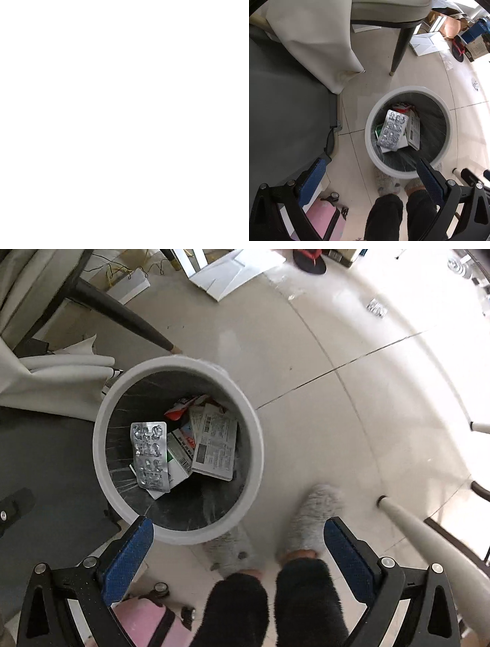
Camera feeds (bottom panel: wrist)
From where the picture was taken, point [400, 434] is about 0.455 m away.
Looking through the camera, point [352, 339] is about 0.427 m away.
The depth of the medicine box at [217, 443] is 0.339 m.
